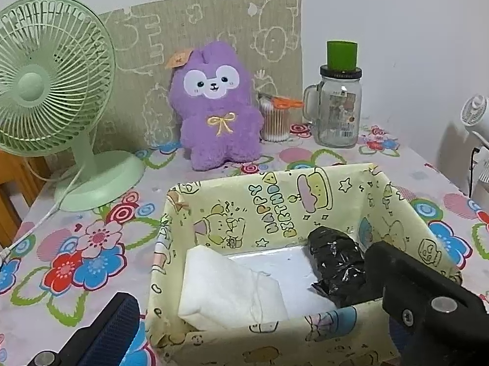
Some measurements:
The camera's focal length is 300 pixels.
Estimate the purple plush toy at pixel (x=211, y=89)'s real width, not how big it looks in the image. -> 4.7 inches
